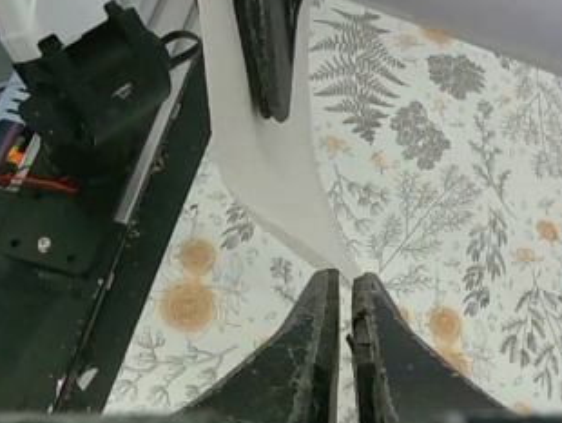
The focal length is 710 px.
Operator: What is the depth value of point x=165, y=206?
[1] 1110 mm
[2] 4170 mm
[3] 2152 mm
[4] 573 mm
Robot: 4
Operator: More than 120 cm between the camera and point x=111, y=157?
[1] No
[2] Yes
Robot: 1
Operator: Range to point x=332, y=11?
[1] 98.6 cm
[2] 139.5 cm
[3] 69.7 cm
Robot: 3
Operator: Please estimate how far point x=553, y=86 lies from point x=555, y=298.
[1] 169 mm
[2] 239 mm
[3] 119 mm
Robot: 2
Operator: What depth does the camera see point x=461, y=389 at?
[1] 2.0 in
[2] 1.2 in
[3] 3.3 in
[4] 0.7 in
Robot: 3
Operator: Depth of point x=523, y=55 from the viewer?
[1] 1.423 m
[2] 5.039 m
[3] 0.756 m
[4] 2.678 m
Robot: 3
